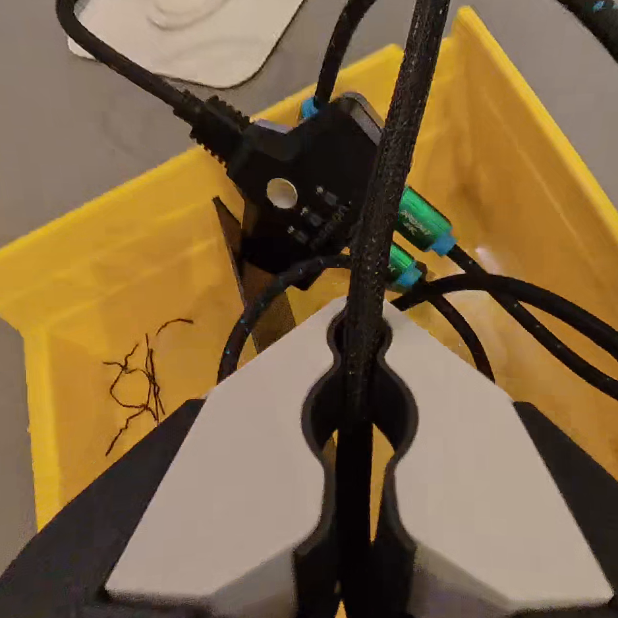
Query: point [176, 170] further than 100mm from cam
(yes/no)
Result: Yes.
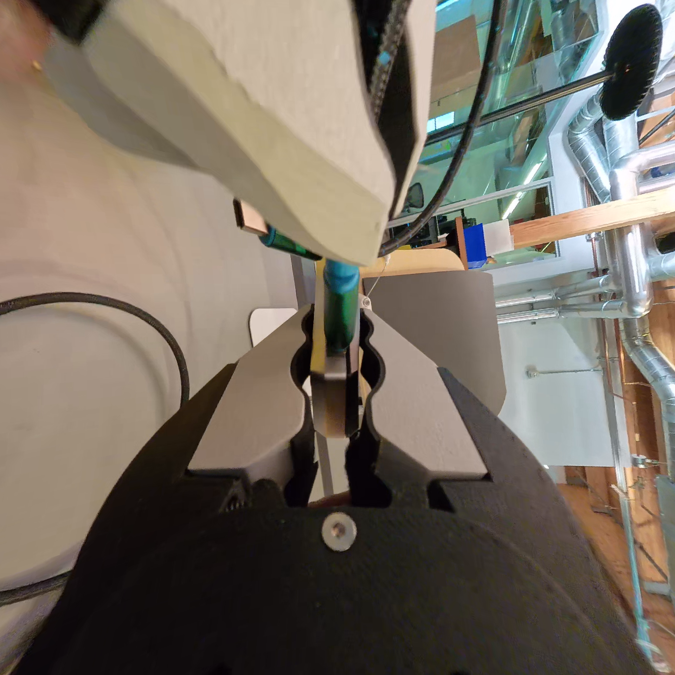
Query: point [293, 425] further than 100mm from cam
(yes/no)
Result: No.
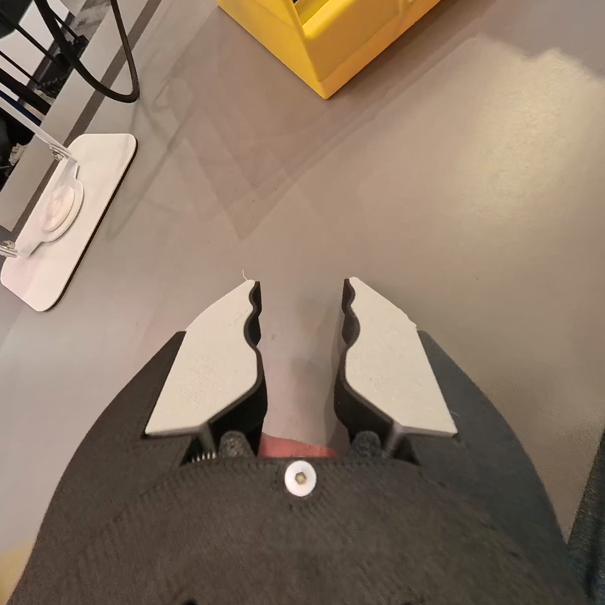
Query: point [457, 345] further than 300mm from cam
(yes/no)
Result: No.
